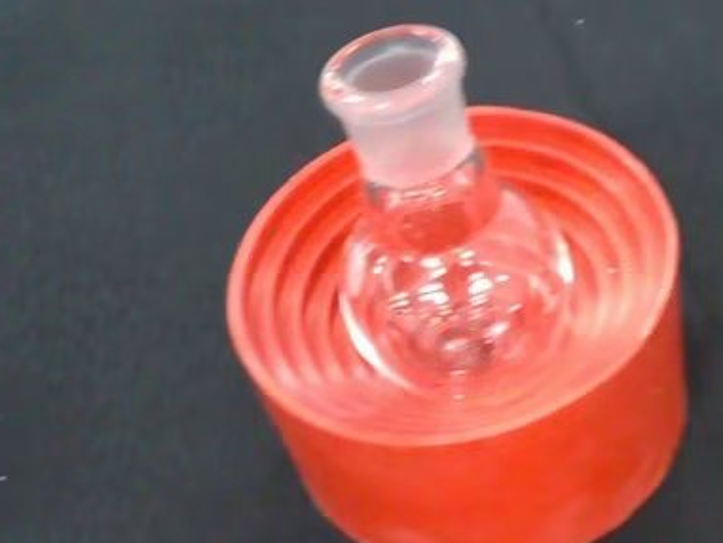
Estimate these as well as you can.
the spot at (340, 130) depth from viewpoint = 347 millimetres.
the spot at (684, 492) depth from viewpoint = 250 millimetres.
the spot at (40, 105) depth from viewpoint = 383 millimetres.
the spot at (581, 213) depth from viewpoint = 253 millimetres.
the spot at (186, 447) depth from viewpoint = 285 millimetres.
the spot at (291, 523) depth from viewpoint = 266 millimetres.
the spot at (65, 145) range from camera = 367 millimetres.
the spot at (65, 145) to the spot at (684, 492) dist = 218 millimetres.
